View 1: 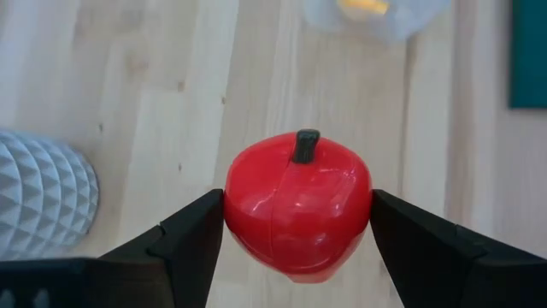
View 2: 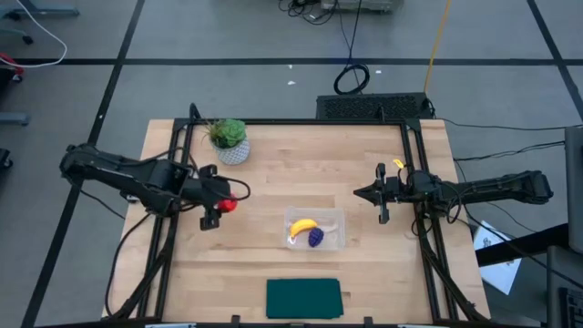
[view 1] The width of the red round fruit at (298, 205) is 5.1 cm.
